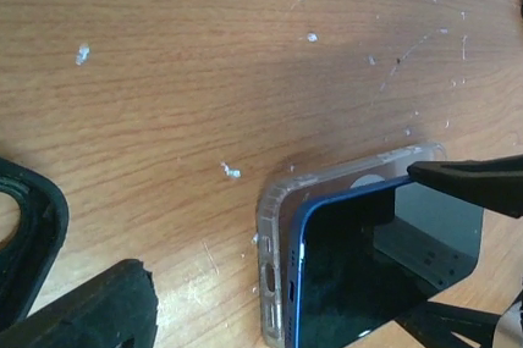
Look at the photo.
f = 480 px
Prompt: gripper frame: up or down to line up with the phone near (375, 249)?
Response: down

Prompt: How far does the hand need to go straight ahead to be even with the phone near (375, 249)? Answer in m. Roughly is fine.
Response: 0.10

